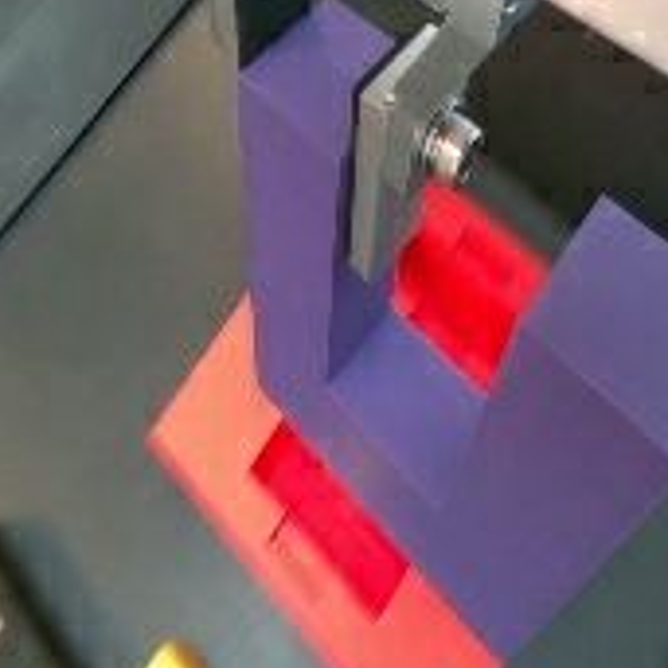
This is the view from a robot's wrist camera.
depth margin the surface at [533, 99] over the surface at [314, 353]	28 cm
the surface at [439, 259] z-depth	42 cm
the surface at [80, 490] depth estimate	44 cm
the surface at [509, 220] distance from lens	48 cm
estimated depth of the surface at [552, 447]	11 cm
